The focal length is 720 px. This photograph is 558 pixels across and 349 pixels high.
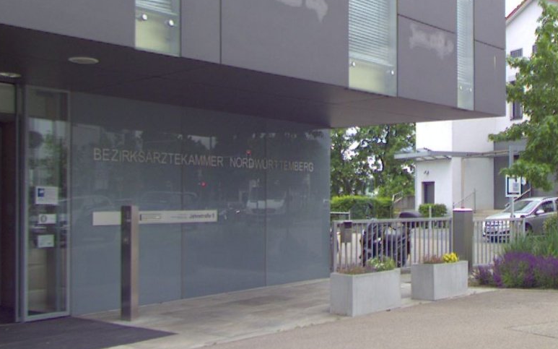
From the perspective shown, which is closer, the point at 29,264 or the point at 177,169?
the point at 29,264

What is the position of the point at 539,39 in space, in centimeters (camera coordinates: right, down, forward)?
(488, -244, 1307)

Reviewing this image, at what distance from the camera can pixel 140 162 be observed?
1016 cm

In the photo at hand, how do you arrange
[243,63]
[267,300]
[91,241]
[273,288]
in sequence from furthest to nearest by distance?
[273,288] > [267,300] > [91,241] > [243,63]

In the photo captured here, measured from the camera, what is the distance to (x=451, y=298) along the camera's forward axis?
9.98 metres

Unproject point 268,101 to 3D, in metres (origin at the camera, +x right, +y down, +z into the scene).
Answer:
(-0.14, -1.00, 10.36)

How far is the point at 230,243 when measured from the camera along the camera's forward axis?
11.5 metres

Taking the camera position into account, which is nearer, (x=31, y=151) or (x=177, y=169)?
(x=31, y=151)

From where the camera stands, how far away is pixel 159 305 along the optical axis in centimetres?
986

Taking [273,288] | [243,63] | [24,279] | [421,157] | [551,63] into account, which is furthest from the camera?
[421,157]

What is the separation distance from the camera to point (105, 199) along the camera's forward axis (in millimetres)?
9699

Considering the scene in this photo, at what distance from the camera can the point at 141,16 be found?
683 cm

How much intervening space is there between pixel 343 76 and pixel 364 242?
5.98 meters

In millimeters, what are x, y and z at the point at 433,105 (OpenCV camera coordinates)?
(2334, -999, 10659)

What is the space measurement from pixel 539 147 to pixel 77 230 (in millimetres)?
9352

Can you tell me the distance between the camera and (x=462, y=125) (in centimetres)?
3343

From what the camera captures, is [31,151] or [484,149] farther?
[484,149]

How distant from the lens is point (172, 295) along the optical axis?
416 inches

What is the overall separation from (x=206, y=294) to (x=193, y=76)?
3869 mm

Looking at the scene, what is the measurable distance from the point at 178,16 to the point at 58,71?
1729 millimetres

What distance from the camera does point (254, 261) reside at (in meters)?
11.9

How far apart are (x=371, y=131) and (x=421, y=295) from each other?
52.9 meters

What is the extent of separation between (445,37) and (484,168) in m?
24.9
